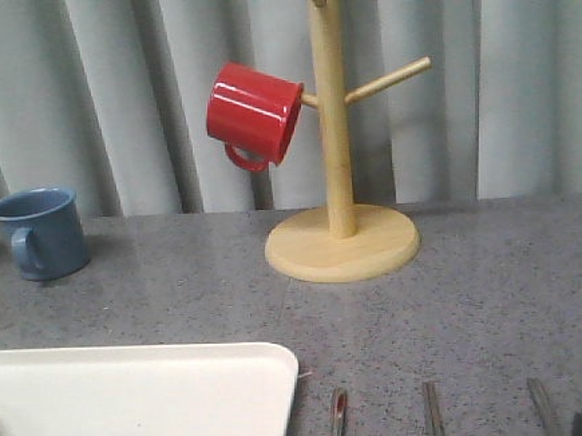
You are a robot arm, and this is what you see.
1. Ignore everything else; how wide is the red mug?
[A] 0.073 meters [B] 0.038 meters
A
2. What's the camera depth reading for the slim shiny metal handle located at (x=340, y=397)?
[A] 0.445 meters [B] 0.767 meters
A
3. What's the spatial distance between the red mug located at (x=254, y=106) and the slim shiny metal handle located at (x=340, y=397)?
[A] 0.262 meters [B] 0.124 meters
A
